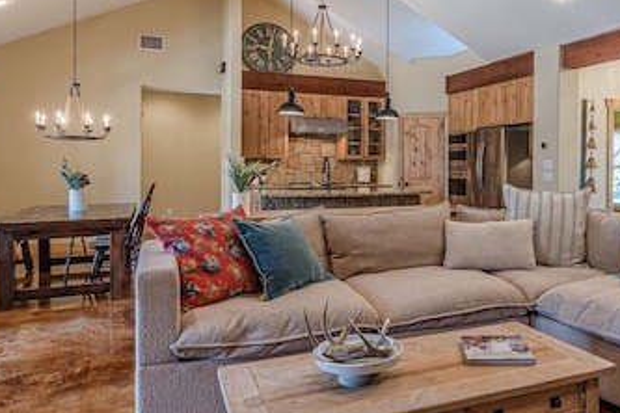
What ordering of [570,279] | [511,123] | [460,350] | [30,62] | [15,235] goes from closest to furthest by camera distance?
[460,350], [570,279], [15,235], [511,123], [30,62]

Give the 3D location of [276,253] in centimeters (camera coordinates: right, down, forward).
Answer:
(-14, 23, 282)

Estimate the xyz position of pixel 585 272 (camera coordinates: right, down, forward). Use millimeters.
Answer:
(1655, 405, 3017)

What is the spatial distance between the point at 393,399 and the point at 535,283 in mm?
1577

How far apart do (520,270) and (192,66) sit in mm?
6177

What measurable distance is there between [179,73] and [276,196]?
3.03m

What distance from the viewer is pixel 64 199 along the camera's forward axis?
7808 mm

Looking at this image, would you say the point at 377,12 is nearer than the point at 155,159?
Yes

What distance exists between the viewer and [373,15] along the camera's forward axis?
25.0ft

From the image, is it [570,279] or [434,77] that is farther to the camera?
[434,77]

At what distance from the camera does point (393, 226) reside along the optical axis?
334cm

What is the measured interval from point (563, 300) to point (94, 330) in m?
3.21

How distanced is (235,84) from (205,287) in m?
5.44

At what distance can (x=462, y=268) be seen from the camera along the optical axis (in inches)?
125

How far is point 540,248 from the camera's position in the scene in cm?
332

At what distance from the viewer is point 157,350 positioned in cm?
241

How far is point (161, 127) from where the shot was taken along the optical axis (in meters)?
9.42

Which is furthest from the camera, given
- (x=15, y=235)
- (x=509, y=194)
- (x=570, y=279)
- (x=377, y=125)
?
(x=377, y=125)

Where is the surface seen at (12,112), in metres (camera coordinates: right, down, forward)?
(-3.53, -1.18, 7.46)

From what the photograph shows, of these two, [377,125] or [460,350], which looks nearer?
[460,350]

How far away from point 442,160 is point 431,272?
15.8ft

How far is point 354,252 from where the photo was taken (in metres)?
3.25

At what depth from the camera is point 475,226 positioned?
10.7 ft
